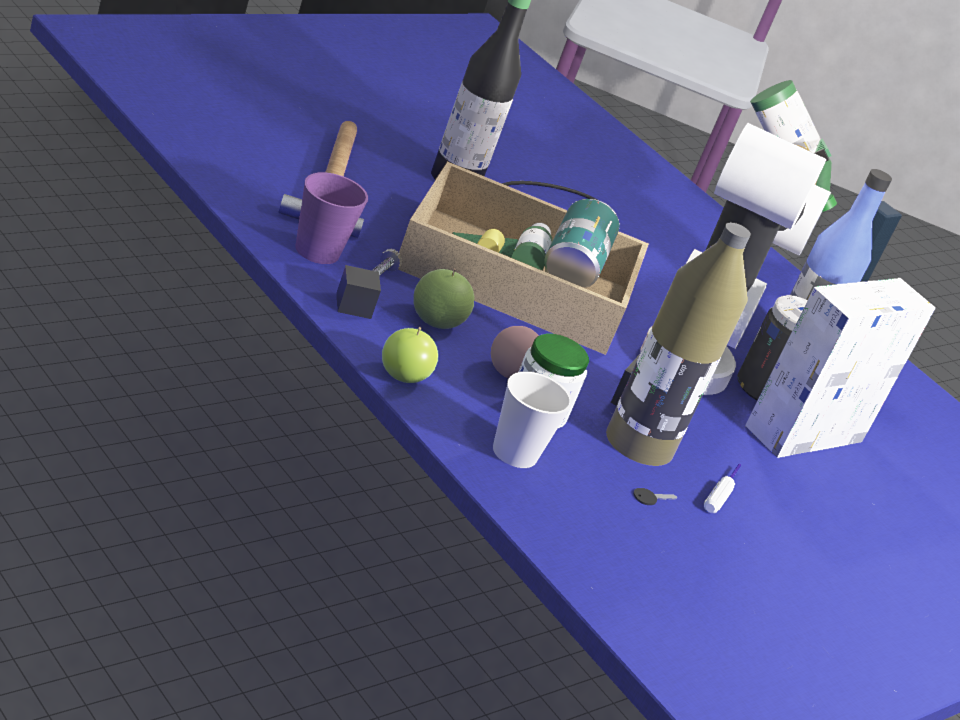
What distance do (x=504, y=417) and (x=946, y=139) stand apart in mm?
2946

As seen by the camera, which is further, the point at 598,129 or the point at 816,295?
the point at 598,129

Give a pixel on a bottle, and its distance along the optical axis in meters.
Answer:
(484, 97), 2.460 meters

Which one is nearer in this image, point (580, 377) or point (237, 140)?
point (580, 377)

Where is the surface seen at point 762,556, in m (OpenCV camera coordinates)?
(0.326, 0.227, 2.035)

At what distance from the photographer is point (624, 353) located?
2.31 m

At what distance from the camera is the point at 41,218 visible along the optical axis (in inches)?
132.66

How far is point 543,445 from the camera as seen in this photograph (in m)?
2.01

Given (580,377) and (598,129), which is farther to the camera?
(598,129)

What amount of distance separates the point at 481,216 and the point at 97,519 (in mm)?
790

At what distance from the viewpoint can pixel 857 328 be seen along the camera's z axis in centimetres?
213.3

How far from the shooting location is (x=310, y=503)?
2922 mm

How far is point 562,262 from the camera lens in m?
2.27

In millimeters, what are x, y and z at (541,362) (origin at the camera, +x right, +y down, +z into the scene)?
(72, 3, 2059)

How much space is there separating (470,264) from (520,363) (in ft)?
0.66

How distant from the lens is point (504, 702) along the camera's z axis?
2.68 m

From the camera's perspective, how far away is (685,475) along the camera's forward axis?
2.12 m

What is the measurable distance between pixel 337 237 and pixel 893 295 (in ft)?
2.30
